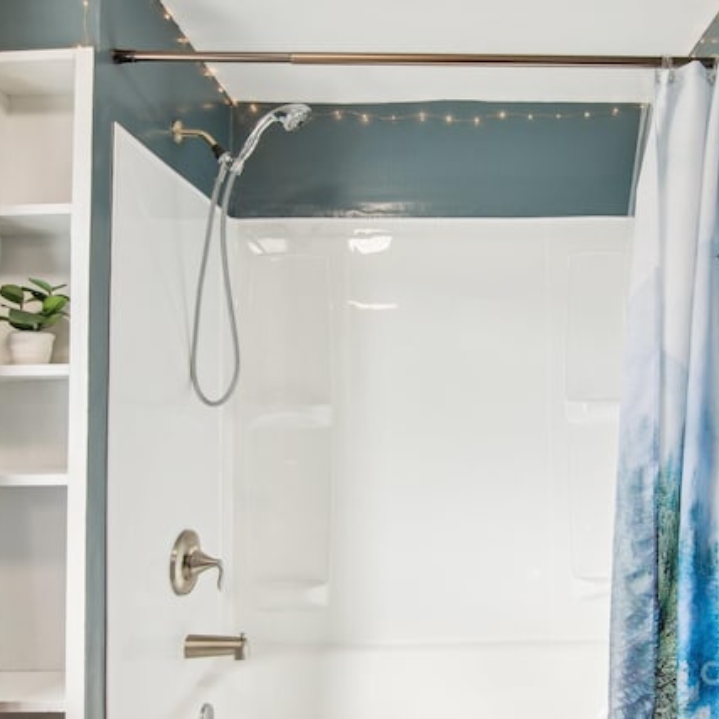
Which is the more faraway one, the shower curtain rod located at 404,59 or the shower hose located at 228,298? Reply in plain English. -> I think the shower hose.
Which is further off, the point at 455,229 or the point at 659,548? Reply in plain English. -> The point at 455,229 is further.
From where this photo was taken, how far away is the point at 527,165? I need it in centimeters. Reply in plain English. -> Maybe 266 cm.
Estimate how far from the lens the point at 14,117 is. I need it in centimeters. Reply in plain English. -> About 188 cm.
